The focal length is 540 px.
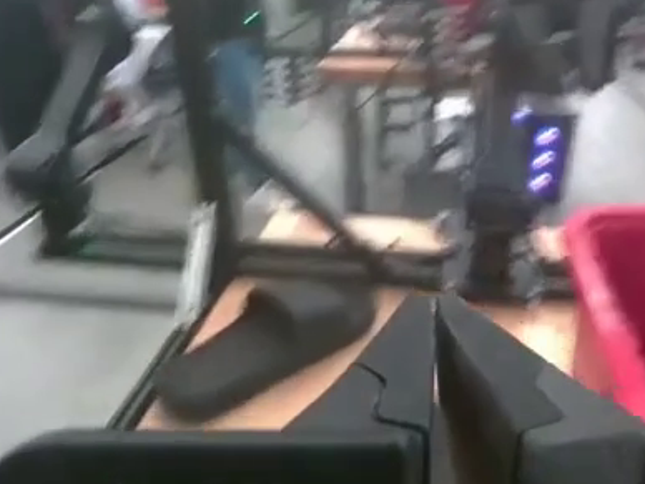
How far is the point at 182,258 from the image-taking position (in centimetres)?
80.1

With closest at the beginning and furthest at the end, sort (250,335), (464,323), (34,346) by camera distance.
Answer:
(464,323)
(250,335)
(34,346)

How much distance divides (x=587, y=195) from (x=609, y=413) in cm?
305.6

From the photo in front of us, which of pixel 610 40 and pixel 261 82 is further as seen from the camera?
pixel 261 82

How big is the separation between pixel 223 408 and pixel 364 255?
0.272 meters

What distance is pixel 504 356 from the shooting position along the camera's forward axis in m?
0.076

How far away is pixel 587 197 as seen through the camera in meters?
2.742

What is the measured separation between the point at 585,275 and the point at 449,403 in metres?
0.329

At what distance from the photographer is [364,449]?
0.035 metres

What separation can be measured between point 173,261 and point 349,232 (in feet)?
0.860

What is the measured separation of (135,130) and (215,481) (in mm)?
3696

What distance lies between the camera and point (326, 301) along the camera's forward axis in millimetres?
621

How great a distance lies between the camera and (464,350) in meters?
0.088

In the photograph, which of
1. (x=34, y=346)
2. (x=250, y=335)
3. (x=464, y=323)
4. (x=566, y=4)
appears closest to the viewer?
(x=464, y=323)

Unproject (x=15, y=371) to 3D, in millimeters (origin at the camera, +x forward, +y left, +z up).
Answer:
(1870, 974, -416)

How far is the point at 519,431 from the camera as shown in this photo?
63 mm

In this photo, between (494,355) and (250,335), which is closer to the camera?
(494,355)

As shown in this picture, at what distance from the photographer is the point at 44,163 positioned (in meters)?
0.768

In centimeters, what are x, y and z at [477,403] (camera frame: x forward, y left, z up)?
(8.0, -2.4, -2.4)

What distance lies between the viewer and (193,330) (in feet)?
2.254

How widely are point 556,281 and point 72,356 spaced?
1675 mm

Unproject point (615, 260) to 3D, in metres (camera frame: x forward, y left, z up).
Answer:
(0.476, -0.273, -0.017)

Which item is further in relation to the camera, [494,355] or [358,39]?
[358,39]
